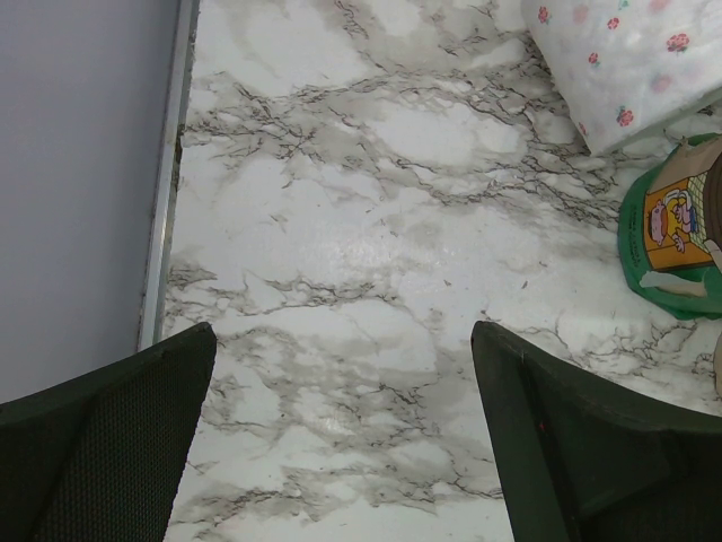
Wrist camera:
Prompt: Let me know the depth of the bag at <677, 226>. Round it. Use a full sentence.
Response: The picture puts the bag at <677, 226> at a depth of 24 cm.

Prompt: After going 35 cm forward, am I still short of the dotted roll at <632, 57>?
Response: Nope

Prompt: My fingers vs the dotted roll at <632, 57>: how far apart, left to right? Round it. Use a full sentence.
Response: The off-center distance of the dotted roll at <632, 57> from the gripper centerline is 15 cm right.

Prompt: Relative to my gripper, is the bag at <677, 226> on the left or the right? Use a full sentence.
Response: From the hand's current position, the bag at <677, 226> is to the right.

